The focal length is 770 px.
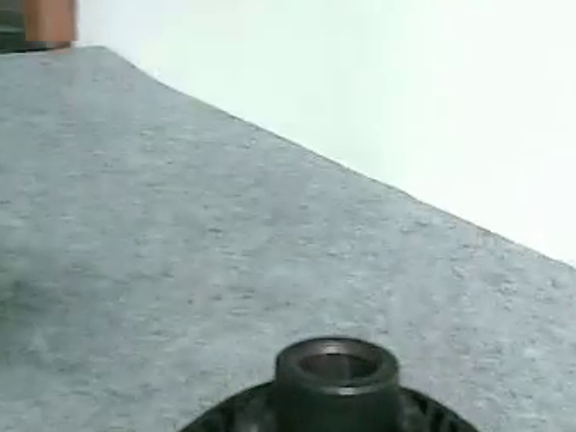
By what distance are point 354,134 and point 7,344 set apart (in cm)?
31.3

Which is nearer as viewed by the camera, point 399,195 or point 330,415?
point 330,415

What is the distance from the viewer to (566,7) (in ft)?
1.476

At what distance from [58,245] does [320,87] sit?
0.811ft

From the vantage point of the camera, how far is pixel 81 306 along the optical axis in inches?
14.94

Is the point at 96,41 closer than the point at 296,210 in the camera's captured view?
No

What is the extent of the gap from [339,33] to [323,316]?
254 millimetres

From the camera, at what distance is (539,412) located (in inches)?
13.50

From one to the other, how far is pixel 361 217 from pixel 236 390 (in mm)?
203

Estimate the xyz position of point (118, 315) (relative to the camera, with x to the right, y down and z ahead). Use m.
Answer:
(-0.080, 0.048, 0.377)

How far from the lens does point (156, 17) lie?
695mm

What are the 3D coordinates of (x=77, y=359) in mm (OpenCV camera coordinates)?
(-90, 62, 342)

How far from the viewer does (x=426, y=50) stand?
52.3 centimetres

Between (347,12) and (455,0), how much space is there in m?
0.089

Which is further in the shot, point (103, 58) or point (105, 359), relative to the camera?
point (103, 58)

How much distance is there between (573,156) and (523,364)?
158 mm

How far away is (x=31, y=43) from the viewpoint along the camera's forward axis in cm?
76.0

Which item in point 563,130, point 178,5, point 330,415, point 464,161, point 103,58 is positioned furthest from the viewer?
point 103,58

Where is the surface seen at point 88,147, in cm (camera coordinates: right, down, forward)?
(-13.7, -4.7, 55.7)

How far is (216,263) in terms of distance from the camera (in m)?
0.431

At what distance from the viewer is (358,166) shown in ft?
1.930

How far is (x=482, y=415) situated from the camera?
33.6 cm

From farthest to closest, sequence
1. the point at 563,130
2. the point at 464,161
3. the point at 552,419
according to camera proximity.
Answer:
the point at 464,161 > the point at 563,130 > the point at 552,419
